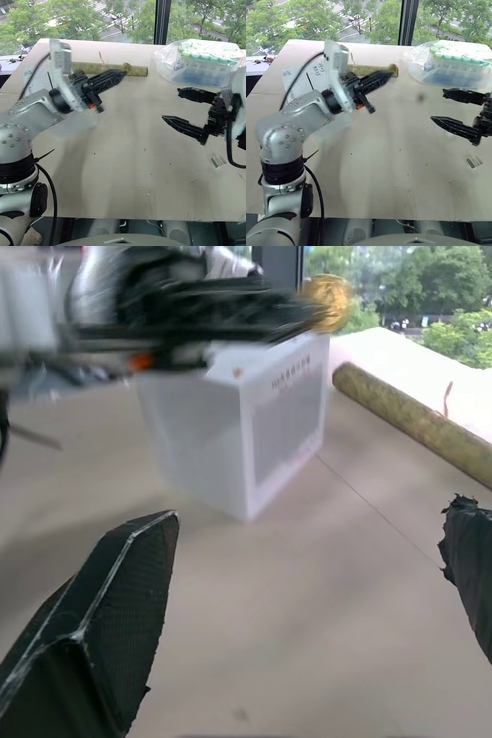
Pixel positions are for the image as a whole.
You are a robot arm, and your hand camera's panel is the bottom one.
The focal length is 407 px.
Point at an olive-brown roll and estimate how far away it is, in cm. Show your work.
Location: (450, 440)
Opposite edges: (447, 460), (466, 428)
Apparent size = √((466 − 447)² + (460 − 428)²) = 37 px
Physical size ≈ 4.2 cm
Distance from the camera = focal length × physical size / apparent size = 407 × 4.2 / 37 = 46.2 cm
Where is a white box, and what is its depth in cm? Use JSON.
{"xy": [246, 432], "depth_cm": 33.9}
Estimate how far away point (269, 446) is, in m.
0.380
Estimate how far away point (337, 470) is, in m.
0.473
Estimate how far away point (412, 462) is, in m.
0.490
